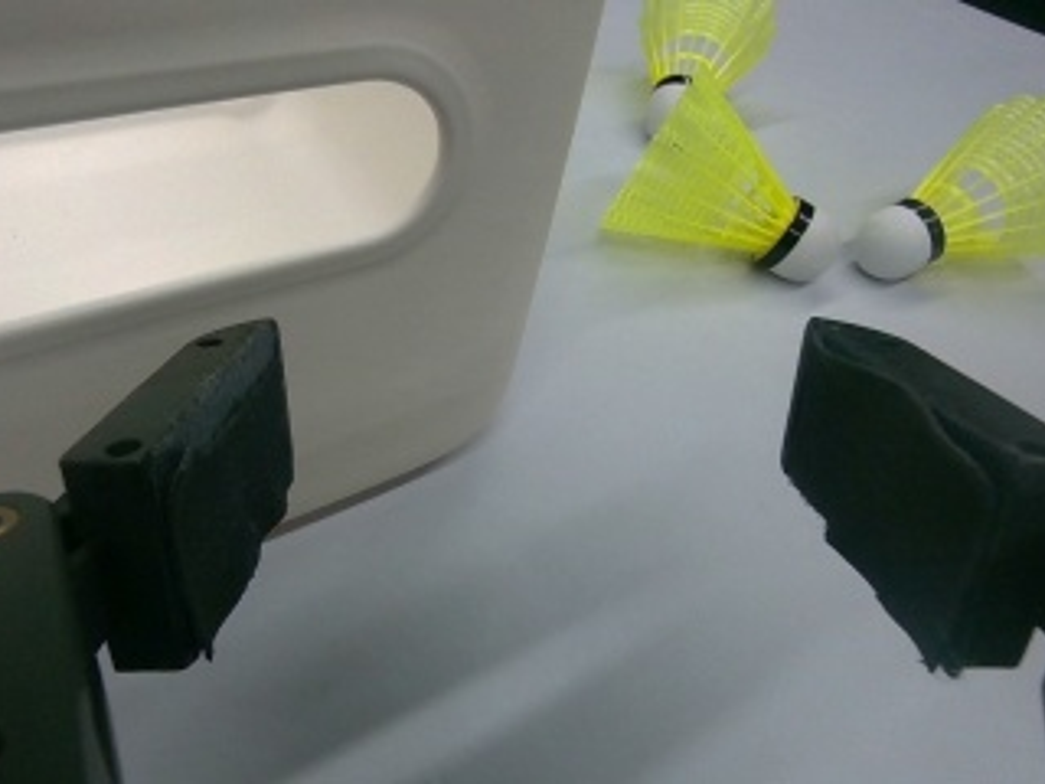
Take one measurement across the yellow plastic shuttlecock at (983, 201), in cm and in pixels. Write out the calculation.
Physical span ≈ 5.1 cm
Edges: (972, 126), (993, 258)
Span in pixels = sqrt((993 - 972)^2 + (258 - 126)^2) = 134 px
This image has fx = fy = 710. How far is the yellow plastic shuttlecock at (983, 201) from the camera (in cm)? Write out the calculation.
Depth = focal length * physical span / span in pixels = 710 * 5.1 / 134 = 27.0 cm
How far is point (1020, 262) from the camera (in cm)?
29.4
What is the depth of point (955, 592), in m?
0.07
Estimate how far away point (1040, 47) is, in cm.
48.9
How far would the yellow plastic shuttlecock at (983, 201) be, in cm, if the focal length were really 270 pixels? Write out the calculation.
Depth = focal length * physical span / span in pixels = 270 * 5.1 / 134 = 10.3 cm
